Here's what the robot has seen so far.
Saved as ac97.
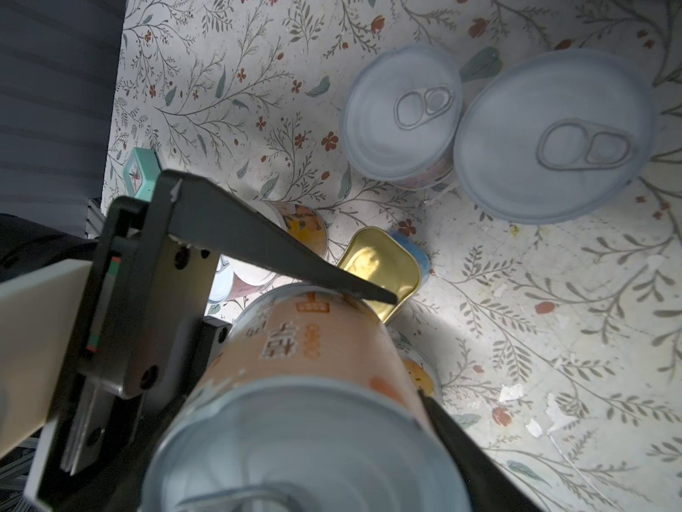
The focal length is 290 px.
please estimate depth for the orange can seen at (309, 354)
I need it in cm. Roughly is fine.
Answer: The camera is 7cm from the orange can seen at (309, 354).
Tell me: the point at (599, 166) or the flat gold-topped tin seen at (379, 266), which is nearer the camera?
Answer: The point at (599, 166) sits closer.
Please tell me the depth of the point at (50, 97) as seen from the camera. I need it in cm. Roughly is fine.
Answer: That's 42cm.
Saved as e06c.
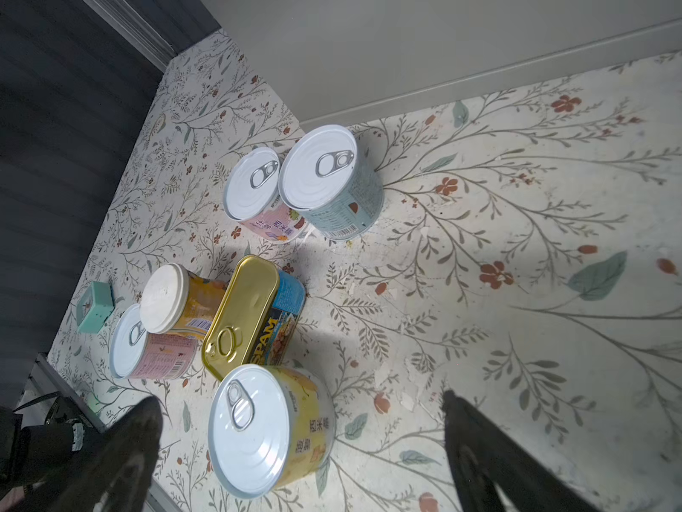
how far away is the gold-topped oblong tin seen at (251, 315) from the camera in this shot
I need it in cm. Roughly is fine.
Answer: Close to 24cm.
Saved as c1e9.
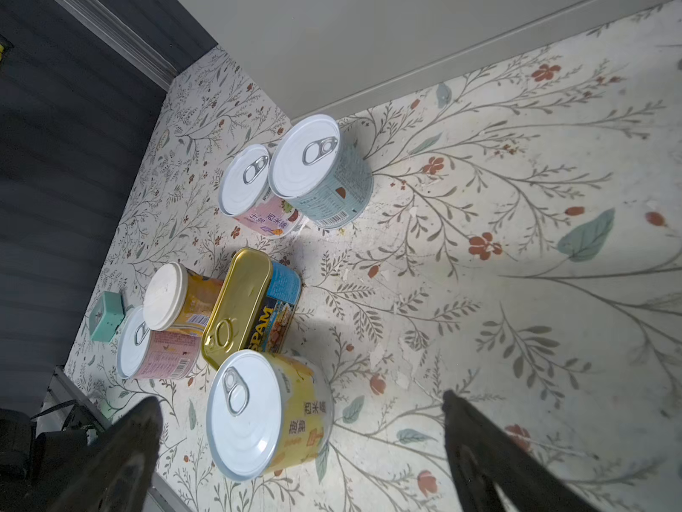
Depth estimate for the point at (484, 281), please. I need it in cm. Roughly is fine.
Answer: It's roughly 20cm from the lens.
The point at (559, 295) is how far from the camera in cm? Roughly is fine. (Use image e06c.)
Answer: Estimated at 19cm.
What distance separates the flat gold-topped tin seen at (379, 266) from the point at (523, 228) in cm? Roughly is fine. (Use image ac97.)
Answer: About 10cm.
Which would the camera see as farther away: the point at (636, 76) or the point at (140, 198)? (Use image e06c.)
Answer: the point at (140, 198)
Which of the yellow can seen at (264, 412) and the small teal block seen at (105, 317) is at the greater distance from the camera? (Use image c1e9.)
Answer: It would be the small teal block.
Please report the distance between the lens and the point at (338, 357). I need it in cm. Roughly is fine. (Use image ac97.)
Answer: It's 7cm away.
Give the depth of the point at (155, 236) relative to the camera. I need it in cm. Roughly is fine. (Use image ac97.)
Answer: 8cm, roughly.
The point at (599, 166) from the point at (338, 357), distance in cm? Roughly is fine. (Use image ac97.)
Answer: They're about 15cm apart.
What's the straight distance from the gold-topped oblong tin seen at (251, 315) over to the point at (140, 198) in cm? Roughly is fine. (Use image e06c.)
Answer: About 45cm, straight-line.
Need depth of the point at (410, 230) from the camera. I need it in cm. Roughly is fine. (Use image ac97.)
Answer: It's 24cm away.
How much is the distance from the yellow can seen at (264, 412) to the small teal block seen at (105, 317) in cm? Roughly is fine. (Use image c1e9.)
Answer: The distance is about 42cm.
